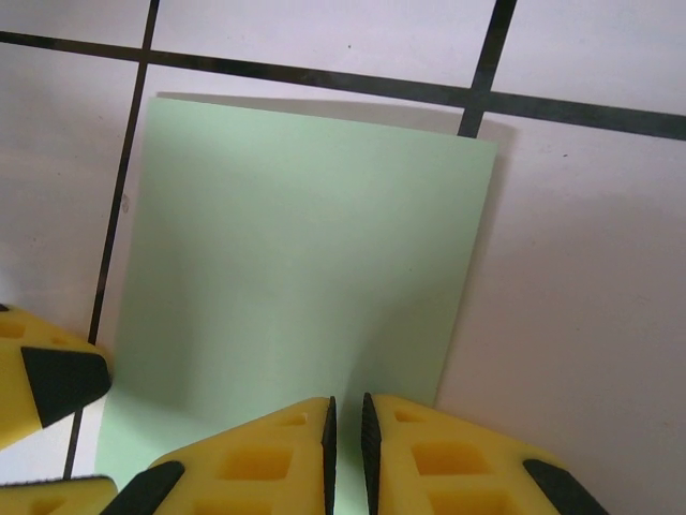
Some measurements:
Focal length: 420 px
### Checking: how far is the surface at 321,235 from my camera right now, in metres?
The surface at 321,235 sits about 0.099 metres away.

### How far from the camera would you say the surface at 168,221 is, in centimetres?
The surface at 168,221 sits about 12.1 centimetres away.

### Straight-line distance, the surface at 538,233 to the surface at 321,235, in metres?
I'd say 0.047 metres.

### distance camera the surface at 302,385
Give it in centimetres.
I'd say 10.2 centimetres.

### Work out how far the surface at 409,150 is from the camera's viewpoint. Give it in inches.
3.5 inches from the camera.

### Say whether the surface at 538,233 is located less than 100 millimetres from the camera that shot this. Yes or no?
Yes.

